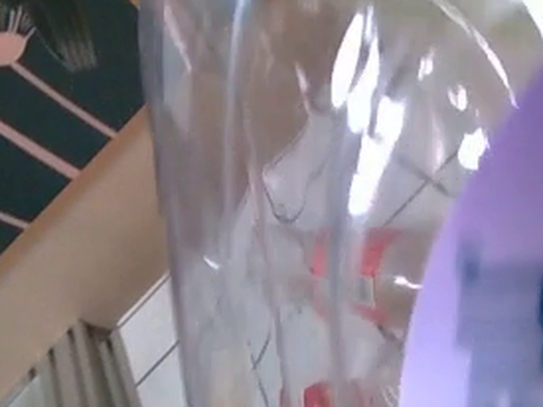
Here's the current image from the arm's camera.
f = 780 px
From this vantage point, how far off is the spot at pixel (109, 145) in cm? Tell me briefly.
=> Depth: 79.2 cm.
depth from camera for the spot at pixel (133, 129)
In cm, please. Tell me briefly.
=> Maybe 79.3 cm.
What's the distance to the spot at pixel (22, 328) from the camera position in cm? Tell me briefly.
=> 83.3 cm.
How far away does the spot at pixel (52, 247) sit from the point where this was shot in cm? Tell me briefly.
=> That's 81.2 cm.
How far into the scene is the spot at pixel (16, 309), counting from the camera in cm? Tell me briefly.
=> It's about 82.4 cm away.
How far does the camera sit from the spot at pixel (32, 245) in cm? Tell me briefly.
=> It's about 80.4 cm away.
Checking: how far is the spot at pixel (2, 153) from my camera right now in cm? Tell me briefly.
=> The spot at pixel (2, 153) sits about 76.1 cm away.
